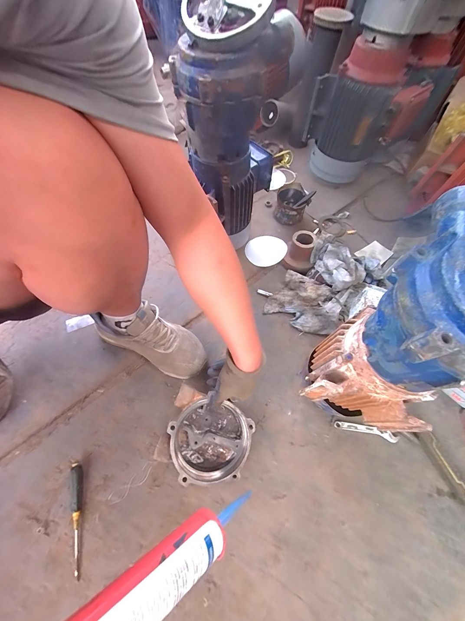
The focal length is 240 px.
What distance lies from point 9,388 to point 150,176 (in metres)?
0.635

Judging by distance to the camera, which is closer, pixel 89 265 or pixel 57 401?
pixel 89 265

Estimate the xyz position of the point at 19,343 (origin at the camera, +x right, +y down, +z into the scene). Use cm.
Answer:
(-56.1, 8.6, 64.3)

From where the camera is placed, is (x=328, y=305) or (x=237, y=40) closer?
(x=237, y=40)

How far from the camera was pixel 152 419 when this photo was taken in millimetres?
563

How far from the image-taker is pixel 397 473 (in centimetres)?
54.9

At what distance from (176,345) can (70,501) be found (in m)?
0.368

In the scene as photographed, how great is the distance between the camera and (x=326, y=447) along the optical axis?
562 millimetres

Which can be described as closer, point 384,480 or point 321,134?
point 384,480

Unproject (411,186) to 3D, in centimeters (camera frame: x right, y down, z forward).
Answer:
(56.3, -39.0, 76.8)

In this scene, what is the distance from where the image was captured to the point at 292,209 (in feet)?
2.545

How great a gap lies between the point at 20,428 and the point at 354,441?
2.515 feet

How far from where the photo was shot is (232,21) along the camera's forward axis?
0.390 m

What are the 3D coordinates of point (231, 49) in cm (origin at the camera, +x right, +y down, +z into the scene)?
(-0.1, -41.5, 38.8)

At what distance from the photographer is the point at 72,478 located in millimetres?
508

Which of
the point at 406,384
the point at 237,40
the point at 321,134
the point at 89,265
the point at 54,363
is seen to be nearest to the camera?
the point at 89,265

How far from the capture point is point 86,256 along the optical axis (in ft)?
0.718

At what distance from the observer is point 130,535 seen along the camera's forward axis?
480mm

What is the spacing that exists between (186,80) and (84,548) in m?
0.884

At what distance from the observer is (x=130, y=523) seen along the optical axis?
19.18 inches

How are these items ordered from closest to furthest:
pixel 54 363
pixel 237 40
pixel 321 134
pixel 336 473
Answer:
pixel 237 40 → pixel 336 473 → pixel 54 363 → pixel 321 134

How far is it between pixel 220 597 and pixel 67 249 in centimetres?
63.9

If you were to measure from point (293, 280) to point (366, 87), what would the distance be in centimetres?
55.0
